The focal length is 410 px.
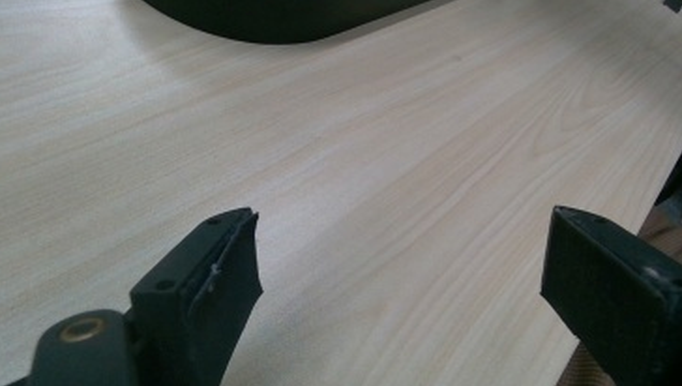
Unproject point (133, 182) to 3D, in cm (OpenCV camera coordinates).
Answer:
(-7.8, -0.4, 15.8)

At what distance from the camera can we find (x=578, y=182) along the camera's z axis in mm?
229

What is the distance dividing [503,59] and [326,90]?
14.3cm

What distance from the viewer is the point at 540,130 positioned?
0.811 feet

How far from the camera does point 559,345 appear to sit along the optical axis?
0.549 feet

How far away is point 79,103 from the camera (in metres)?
0.171

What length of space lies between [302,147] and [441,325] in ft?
0.323

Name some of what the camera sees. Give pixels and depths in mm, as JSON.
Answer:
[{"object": "black oval metal tray", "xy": [274, 17], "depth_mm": 209}]

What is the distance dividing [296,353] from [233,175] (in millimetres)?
76

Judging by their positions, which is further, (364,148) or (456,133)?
(456,133)

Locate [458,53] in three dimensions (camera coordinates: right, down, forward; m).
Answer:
(0.078, -0.092, 0.268)

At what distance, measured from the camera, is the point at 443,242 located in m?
0.181

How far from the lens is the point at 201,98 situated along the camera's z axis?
19.0 centimetres

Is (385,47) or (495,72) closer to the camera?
(385,47)

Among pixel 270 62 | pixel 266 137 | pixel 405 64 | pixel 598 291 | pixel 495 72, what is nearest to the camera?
pixel 598 291

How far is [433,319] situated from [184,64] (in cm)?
16.2

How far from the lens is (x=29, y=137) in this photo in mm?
157

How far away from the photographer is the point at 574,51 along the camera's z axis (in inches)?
12.50
